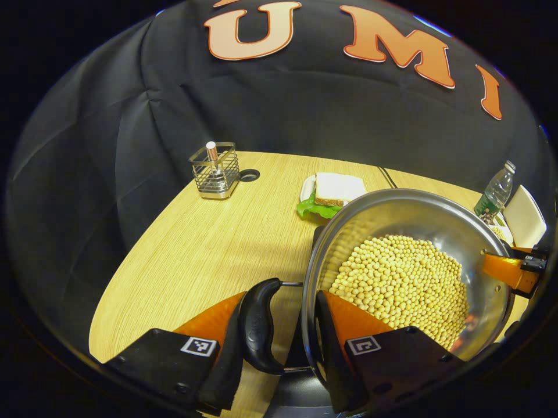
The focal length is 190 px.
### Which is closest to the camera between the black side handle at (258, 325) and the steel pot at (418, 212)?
the black side handle

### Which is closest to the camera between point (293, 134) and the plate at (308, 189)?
the plate at (308, 189)

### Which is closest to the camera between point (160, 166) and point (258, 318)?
point (258, 318)

